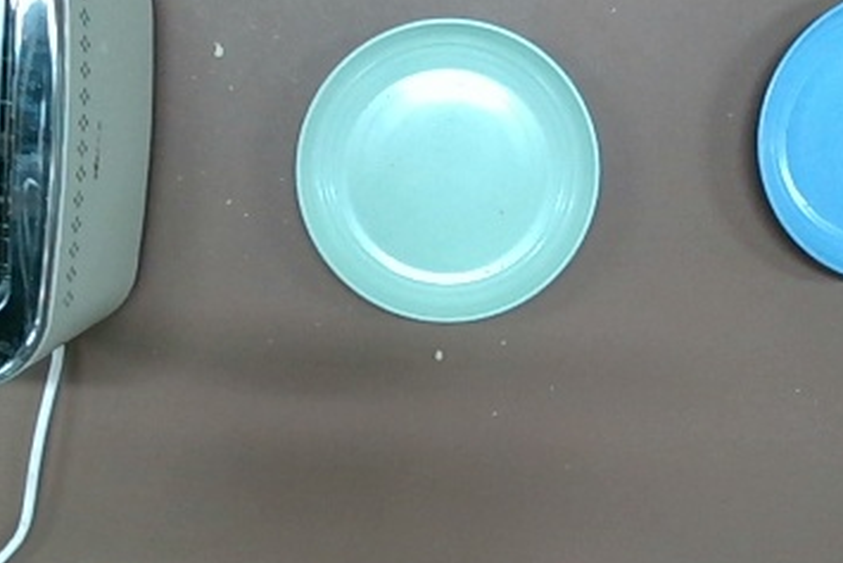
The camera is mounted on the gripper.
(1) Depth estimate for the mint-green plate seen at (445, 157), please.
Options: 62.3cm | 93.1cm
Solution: 62.3cm
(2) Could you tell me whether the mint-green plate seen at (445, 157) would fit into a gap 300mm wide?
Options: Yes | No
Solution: Yes
